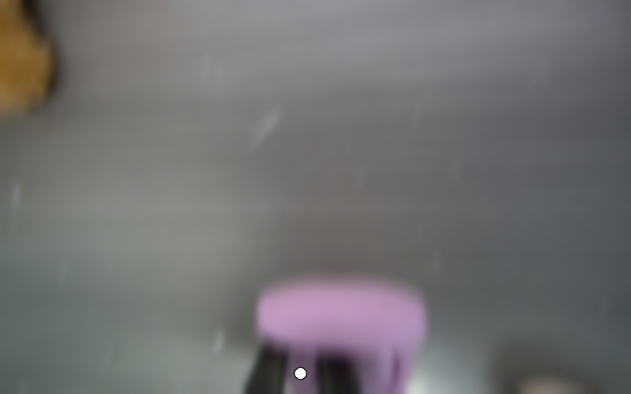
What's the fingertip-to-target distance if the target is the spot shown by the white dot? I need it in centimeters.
Roughly 2.3 cm

